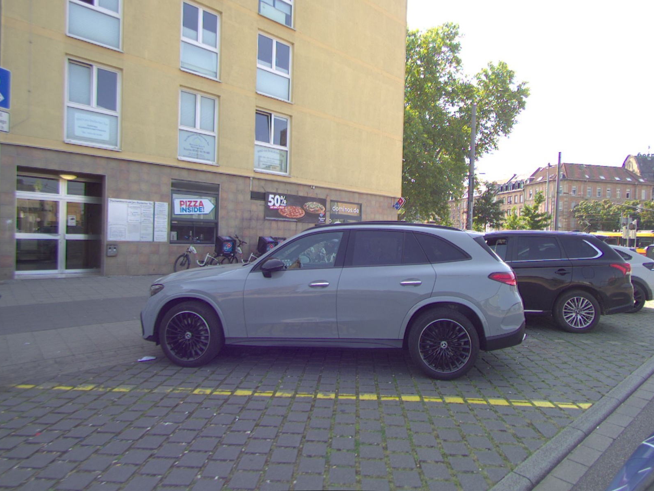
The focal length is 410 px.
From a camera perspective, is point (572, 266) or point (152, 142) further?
point (152, 142)

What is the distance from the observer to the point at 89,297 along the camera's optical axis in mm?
8471

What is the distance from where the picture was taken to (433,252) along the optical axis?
4.37 metres

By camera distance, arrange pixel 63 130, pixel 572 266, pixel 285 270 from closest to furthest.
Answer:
pixel 285 270 < pixel 572 266 < pixel 63 130

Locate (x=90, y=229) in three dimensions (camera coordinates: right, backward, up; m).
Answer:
(-8.41, -14.48, 0.54)

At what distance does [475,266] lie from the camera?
4.38 metres

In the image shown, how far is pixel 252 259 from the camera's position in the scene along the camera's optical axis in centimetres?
508

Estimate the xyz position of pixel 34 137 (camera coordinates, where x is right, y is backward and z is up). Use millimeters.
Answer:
(-7378, -10260, 2624)

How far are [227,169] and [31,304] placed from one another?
747 cm

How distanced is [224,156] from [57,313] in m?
7.87

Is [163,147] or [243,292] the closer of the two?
[243,292]

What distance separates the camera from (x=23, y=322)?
20.9 ft

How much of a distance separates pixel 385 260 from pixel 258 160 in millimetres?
11204

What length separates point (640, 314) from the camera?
26.7ft

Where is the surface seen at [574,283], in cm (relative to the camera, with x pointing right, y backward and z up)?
(409, -667, -61)

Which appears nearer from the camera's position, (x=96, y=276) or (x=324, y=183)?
(x=96, y=276)

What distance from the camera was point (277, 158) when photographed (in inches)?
605

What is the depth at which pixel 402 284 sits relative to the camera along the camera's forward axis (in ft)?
14.3

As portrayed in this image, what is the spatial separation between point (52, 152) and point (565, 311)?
12210mm

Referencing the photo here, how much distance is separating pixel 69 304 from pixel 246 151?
8.05 metres

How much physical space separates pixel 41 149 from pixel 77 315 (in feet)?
19.2

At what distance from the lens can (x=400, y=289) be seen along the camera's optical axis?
437 centimetres

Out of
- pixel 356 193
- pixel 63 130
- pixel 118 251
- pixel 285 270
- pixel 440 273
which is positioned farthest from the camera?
pixel 356 193
